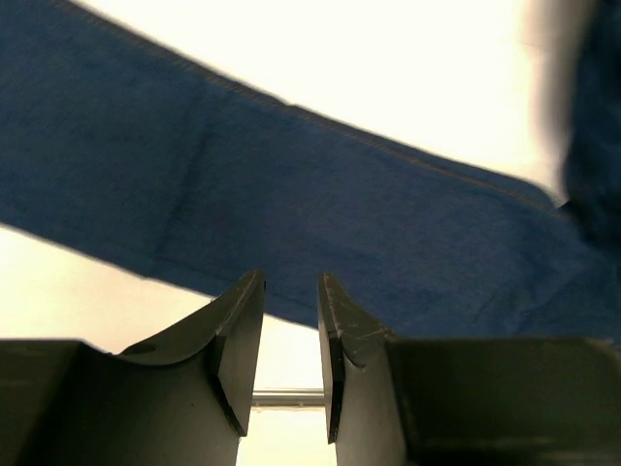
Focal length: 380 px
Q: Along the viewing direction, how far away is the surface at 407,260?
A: 368 mm.
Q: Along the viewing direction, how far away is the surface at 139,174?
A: 286 mm.
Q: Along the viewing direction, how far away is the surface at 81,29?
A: 238 mm.
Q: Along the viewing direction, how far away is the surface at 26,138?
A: 261 mm.
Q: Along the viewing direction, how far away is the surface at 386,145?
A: 308 mm.
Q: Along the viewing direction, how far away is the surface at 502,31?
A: 283 mm.
